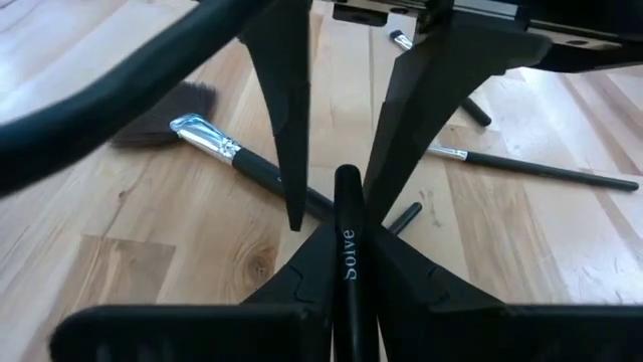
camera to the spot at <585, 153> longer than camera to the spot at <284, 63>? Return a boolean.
True
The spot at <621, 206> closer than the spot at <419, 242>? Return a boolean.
False
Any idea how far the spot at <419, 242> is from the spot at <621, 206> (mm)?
Just about 131 mm.
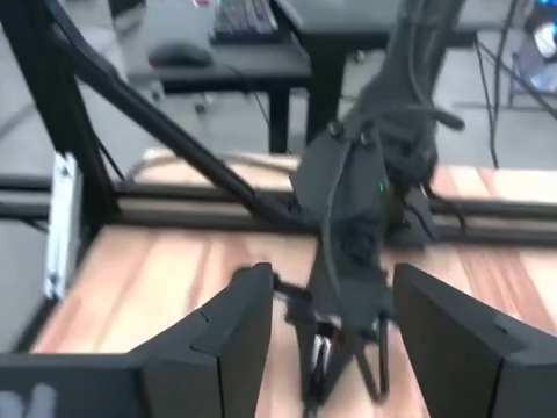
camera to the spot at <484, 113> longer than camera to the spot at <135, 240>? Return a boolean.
True
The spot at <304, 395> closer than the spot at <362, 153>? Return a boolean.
False
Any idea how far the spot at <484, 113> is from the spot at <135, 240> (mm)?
Just about 2856 mm.
